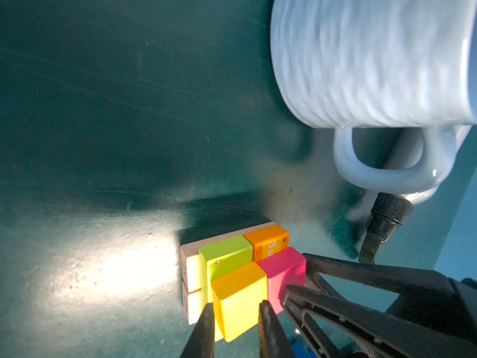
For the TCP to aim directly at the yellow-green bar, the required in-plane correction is 6 millimetres to the left and 5 millimetres up.
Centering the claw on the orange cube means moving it 22 millimetres to the right and 2 millimetres up.
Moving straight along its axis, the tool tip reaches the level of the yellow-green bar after 33 millimetres.
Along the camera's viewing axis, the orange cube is 133 millimetres out.
